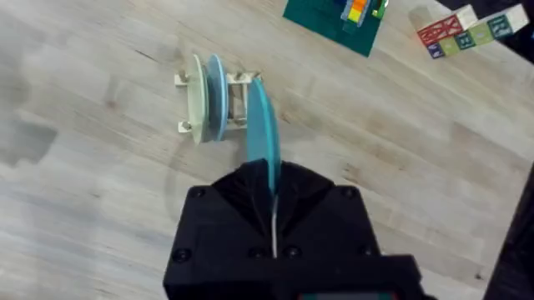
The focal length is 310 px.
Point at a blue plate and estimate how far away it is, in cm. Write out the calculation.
Pixel: (218, 83)
Opposite edges: (216, 55), (219, 140)
Size in the image = sqrt((219 - 216)**2 + (140 - 55)**2) = 85 px
Actual size ~ 10.3 cm
Depth = focal length * actual size / size in the image = 310 * 10.3 / 85 = 37.6 cm
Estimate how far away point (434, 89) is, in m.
0.55
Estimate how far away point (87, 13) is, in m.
0.42
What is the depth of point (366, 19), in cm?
51.0
